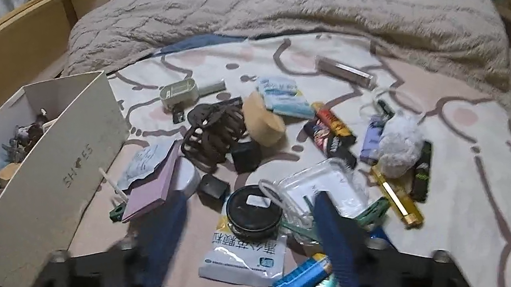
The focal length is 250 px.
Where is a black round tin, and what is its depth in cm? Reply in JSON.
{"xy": [254, 213], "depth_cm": 19.5}
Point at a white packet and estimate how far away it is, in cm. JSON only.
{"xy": [245, 256], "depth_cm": 17.9}
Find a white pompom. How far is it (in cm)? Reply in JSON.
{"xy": [401, 145], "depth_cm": 19.5}
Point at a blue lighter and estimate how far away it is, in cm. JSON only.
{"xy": [301, 276], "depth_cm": 15.5}
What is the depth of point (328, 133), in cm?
26.8
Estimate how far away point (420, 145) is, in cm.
19.9
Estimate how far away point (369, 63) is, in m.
0.368
